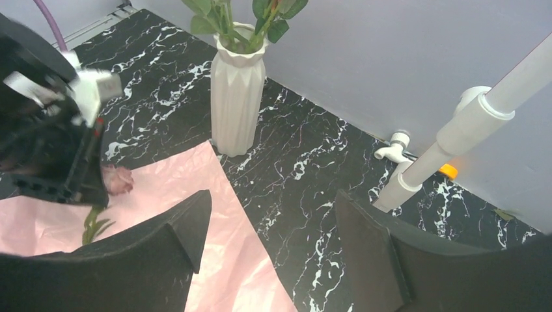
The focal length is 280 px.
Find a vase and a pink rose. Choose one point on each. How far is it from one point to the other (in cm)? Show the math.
Vase: at (238, 71), depth ≈ 37.5 cm
Pink rose: at (118, 180), depth ≈ 41.8 cm
Offset across the image ≈ 23.7 cm
Depth offset = 41.8 - 37.5 = 4.3 cm
Straight-line distance = √(offset across the image² + depth offset²) = √(23.7² + 4.3²) = 24.1 cm
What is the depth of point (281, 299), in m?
0.43
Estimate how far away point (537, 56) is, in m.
0.20
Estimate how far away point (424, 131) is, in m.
0.59
